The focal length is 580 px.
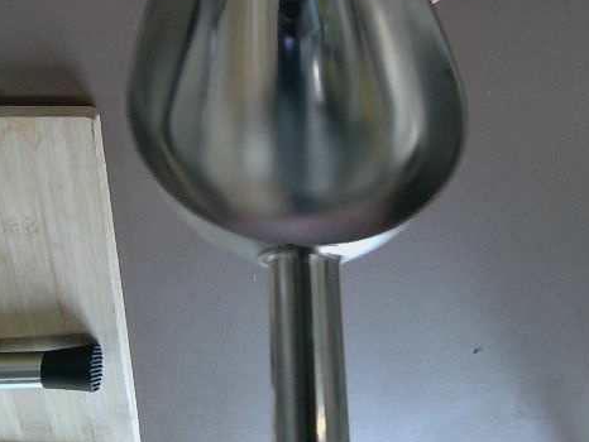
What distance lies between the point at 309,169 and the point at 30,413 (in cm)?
41.7

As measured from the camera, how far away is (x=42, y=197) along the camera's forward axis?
339 mm

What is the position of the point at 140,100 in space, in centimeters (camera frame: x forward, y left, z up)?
(12.2, 3.3, 2.6)

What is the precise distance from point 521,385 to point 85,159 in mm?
395

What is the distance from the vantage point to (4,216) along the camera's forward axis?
34.3 centimetres

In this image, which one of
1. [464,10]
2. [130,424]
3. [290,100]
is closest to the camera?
[290,100]

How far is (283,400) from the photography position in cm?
10.2

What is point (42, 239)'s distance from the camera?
354mm

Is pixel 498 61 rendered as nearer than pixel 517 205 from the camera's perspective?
Yes

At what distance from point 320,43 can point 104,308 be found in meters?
0.325

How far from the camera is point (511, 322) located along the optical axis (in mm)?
462

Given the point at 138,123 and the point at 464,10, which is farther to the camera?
the point at 464,10

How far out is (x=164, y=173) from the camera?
0.118 metres

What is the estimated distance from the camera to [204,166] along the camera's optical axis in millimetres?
112

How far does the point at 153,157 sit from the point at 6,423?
41.0 centimetres

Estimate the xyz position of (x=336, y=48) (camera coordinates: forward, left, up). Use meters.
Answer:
(0.110, -0.008, 0.033)

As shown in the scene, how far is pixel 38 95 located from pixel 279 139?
26.3 centimetres

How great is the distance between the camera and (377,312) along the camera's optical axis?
1.447ft

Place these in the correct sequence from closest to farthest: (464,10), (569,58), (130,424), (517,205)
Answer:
1. (464,10)
2. (569,58)
3. (517,205)
4. (130,424)

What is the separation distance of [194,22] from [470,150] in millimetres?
288

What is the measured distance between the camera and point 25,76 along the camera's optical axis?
0.314 metres

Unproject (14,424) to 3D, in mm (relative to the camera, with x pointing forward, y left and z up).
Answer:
(442, 215, -157)

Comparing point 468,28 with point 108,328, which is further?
point 108,328
